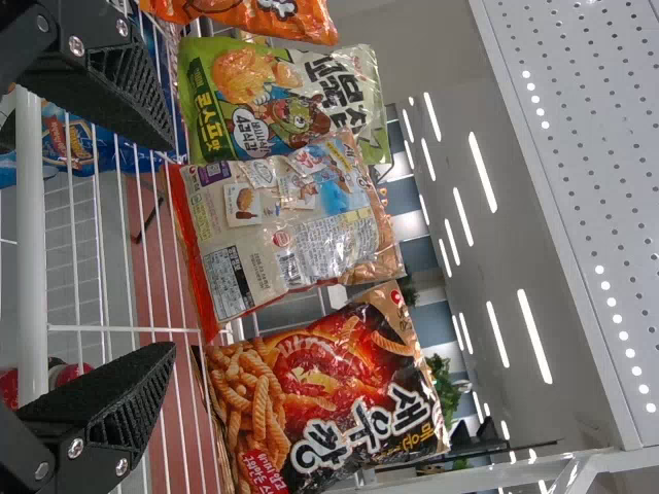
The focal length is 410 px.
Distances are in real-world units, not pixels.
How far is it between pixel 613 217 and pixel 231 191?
1.205 feet

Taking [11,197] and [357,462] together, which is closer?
[357,462]

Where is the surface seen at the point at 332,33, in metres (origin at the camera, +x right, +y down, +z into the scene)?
(-0.003, -0.262, 0.499)

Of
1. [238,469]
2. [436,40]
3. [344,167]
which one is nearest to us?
[238,469]

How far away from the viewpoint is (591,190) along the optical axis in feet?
1.327

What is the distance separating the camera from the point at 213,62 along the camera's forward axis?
442 mm

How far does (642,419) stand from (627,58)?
36.1cm

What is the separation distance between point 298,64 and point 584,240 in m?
0.360

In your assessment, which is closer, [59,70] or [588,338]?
[59,70]

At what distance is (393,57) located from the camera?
2.151 meters

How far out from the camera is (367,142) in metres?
0.470

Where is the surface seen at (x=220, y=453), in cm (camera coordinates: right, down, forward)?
(-9.5, 17.7, 34.0)

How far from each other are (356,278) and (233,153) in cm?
18.4

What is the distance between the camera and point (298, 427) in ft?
1.122

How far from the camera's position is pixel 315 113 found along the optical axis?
0.445 m

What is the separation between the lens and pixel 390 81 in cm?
234.9

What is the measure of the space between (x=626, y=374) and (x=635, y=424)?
4.3cm

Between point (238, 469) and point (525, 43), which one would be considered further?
point (525, 43)

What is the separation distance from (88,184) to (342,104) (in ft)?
0.974

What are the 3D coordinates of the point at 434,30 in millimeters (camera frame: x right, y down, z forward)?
(498, -1073, 2010)

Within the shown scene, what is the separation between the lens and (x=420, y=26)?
6.469 feet

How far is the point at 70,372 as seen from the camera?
39.2 centimetres

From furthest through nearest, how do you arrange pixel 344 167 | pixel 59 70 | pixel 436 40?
pixel 436 40 → pixel 344 167 → pixel 59 70
